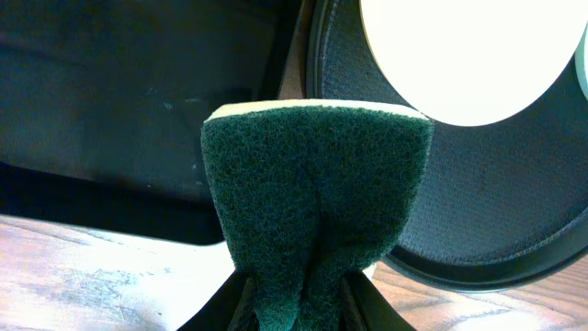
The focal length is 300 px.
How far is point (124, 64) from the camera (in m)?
0.188
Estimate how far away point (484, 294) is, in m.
0.300
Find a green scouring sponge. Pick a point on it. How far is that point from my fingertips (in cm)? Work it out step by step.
Where the fingertips would meet: pixel (293, 271), depth ≈ 9.5 cm
Green scouring sponge: pixel (315, 162), depth ≈ 7.6 cm
Forward = object depth - fingertip depth = 7.6 - 9.5 = -1.9 cm
Right of the fingertips ≈ 0.6 cm
Down from the fingertips ≈ -3.5 cm
Total distance = √(forward² + right² + down²) = √((-1.9)² + 0.6² + (-3.5)²) = 4.0 cm
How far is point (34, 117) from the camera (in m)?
0.183
